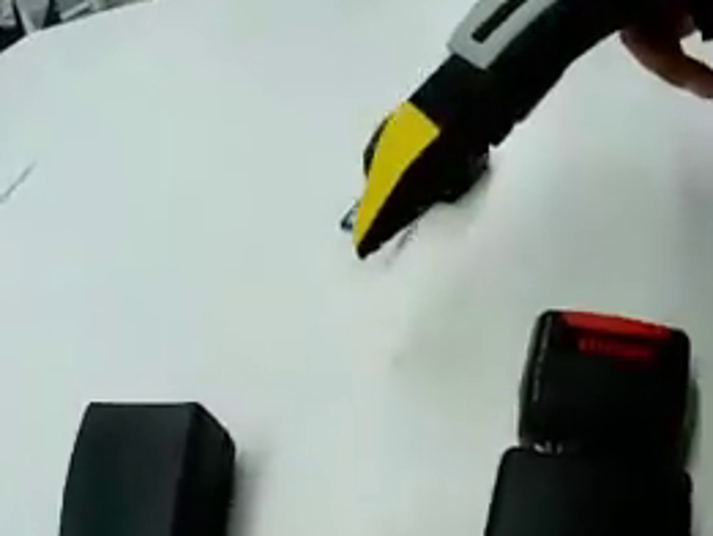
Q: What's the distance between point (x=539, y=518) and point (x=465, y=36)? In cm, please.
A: Around 14.8 centimetres, point to point.
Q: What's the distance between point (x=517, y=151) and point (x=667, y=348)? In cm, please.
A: Around 16.5 centimetres, point to point.
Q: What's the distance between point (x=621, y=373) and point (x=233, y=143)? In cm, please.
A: Around 27.2 centimetres, point to point.
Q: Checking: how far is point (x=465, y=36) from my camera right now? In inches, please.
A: About 7.1 inches.
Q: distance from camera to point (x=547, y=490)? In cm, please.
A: It's 12.5 centimetres away.
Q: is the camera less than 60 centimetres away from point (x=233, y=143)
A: Yes
